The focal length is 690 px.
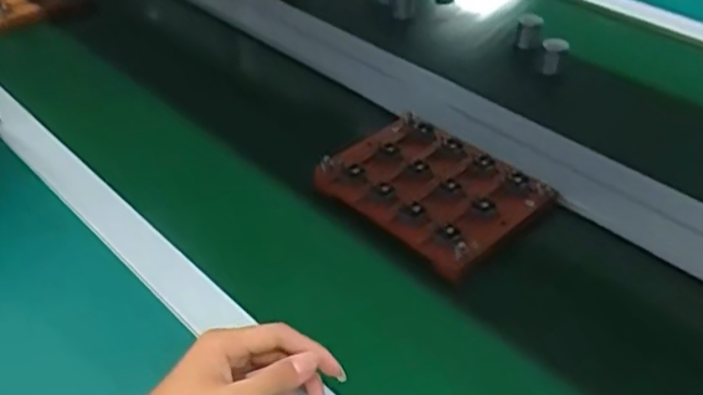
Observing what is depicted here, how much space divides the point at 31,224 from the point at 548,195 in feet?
1.570

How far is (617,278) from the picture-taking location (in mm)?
708

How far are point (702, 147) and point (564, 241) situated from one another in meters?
0.540

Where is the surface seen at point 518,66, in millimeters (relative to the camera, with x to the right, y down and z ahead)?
(221, -174, 918)

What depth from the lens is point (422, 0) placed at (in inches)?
39.43

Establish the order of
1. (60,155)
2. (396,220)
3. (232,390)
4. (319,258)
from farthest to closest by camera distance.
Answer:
(319,258) > (60,155) > (396,220) > (232,390)

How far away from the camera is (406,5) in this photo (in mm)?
966

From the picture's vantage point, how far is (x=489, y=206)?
63.4 centimetres

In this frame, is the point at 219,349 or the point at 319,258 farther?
the point at 319,258

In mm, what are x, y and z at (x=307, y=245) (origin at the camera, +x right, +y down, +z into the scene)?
(-65, 71, 1022)

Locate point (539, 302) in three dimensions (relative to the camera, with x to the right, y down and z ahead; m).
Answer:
(0.195, 0.109, 0.719)

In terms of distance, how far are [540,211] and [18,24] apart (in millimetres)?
655

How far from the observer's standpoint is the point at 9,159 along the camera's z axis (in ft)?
2.170

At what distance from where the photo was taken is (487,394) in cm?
78.9

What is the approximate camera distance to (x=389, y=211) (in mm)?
640

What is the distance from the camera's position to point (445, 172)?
2.192ft

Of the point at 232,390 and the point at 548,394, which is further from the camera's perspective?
the point at 548,394

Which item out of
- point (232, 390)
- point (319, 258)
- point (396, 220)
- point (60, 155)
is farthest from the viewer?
point (319, 258)

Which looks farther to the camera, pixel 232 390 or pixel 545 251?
pixel 545 251

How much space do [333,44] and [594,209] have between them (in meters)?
0.392

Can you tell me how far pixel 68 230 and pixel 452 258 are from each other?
347 mm

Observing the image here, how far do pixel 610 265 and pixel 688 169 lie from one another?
496 mm

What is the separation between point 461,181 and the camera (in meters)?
0.655
